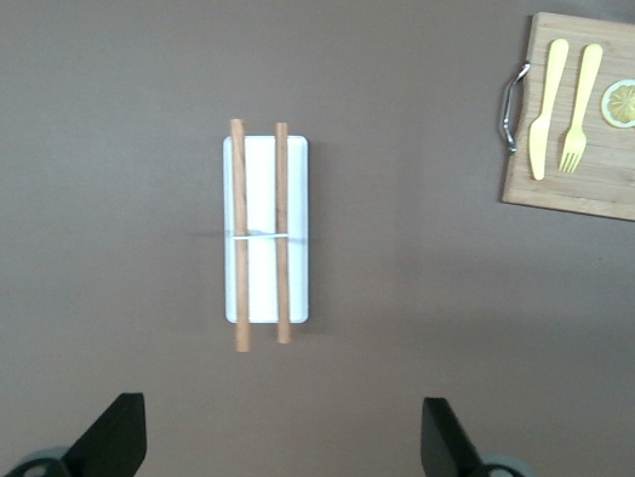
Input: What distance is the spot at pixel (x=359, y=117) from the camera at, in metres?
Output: 0.606
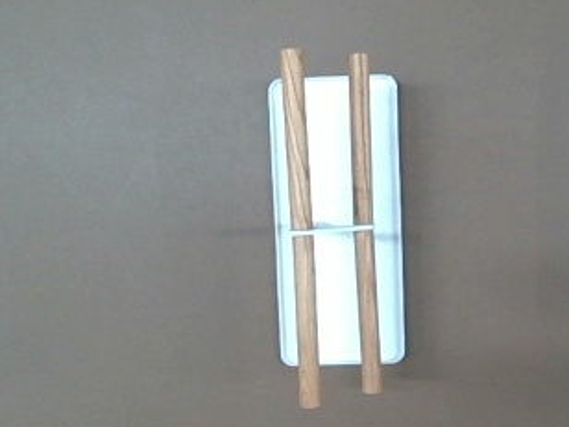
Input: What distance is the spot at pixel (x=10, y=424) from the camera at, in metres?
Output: 0.653
